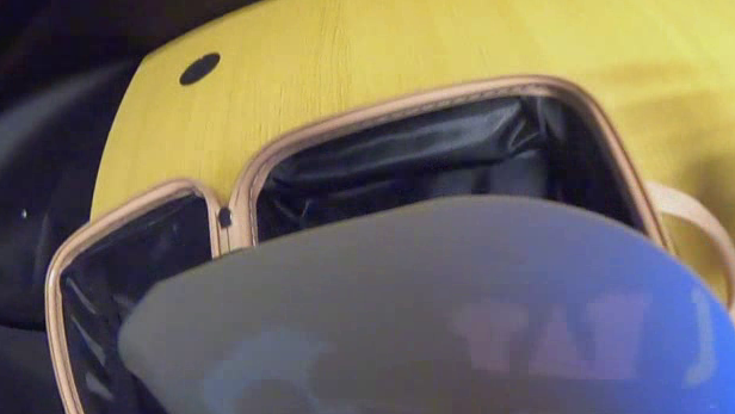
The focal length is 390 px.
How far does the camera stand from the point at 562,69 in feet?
0.995

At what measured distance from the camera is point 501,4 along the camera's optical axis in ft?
1.128

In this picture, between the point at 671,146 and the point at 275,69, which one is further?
the point at 275,69

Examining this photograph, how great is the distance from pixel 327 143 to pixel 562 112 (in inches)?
5.87

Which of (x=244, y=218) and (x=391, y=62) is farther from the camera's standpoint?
(x=391, y=62)

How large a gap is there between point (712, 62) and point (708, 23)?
10.1cm

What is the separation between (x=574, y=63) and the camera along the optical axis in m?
0.304

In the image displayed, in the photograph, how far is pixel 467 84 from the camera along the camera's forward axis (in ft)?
0.736

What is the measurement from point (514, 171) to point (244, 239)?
18.3 cm

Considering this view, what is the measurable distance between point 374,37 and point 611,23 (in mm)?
246

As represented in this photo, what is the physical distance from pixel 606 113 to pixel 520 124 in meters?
0.059

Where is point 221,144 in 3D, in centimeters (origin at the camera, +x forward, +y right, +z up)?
(35.3, -14.7, 7.2)

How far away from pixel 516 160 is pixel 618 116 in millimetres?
123

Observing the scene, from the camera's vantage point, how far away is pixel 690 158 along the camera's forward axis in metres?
0.248

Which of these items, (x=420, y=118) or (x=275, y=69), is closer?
(x=420, y=118)

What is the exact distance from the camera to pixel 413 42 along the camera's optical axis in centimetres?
34.1

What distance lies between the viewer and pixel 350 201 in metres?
0.270

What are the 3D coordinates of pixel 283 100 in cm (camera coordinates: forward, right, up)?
(34.8, -8.7, 11.3)

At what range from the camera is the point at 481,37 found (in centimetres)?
33.0

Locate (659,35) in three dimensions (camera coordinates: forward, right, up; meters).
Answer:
(0.302, 0.283, 0.245)

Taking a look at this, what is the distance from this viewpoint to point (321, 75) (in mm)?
349
